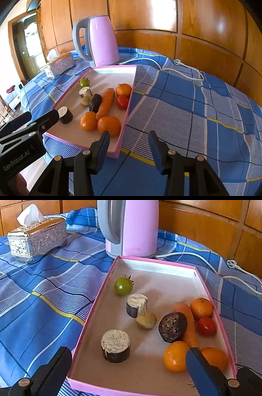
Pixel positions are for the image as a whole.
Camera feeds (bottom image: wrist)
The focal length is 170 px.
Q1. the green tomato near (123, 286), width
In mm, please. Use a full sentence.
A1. From the image, the width of the green tomato near (123, 286) is estimated at 32mm.

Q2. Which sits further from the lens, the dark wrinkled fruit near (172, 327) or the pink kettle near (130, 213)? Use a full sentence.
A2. Given the pink kettle near (130, 213) and the dark wrinkled fruit near (172, 327), the farther one from the lens is the pink kettle.

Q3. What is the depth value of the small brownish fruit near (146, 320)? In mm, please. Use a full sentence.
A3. The small brownish fruit near (146, 320) has a depth from the camera of 224mm.

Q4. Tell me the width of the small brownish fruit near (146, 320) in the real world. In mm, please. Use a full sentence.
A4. The estimated width of the small brownish fruit near (146, 320) is 29mm.

